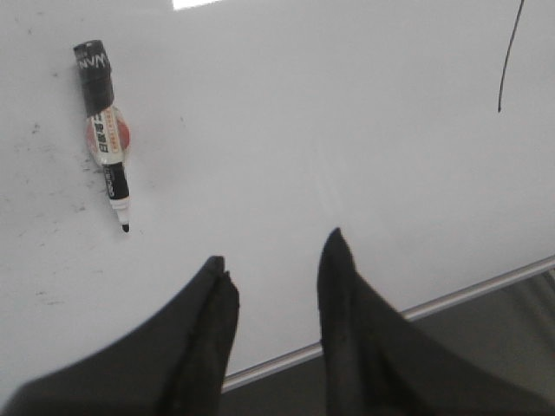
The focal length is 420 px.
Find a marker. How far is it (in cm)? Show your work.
Location: (107, 127)
Edges: (94, 40), (120, 223)
Size in the image = sqrt((120 - 94)^2 + (223 - 40)^2) = 185 px
Actual size ≈ 13.3 cm
Distance = focal length * actual size / size in the image = 420 * 13.3 / 185 = 30.2 cm
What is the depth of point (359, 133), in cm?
37.8
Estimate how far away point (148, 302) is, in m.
0.37
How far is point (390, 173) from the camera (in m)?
0.40
